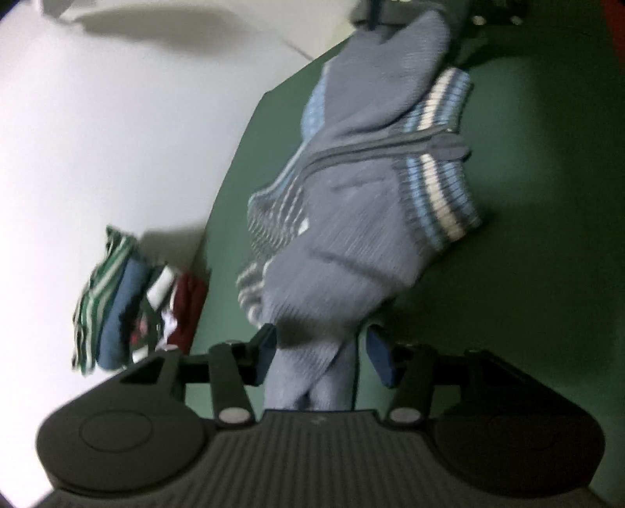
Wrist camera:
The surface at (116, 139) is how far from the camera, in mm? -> About 518 mm
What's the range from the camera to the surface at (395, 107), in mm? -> About 194 mm
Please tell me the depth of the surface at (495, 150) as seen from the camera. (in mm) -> About 158 mm
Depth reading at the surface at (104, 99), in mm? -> About 476 mm
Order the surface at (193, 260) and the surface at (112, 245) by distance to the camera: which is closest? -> The surface at (112, 245)
